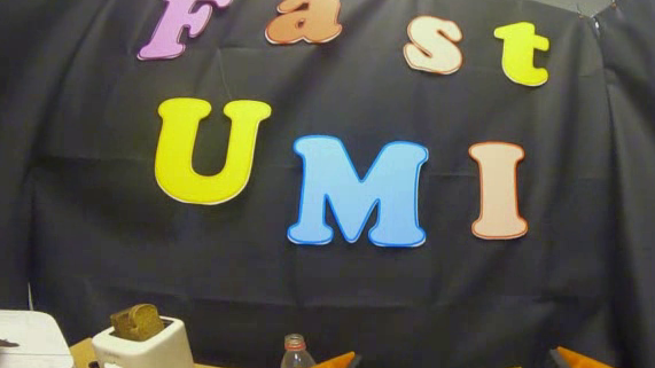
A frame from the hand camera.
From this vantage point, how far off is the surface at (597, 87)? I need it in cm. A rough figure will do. 91
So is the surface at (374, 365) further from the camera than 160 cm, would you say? no
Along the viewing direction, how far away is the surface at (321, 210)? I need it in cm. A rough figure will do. 99
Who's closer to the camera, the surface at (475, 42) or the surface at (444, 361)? surface at (444, 361)
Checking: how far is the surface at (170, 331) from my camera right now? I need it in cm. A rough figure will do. 63
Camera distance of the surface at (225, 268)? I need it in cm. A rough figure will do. 97
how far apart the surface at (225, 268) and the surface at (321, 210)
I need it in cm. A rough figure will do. 33
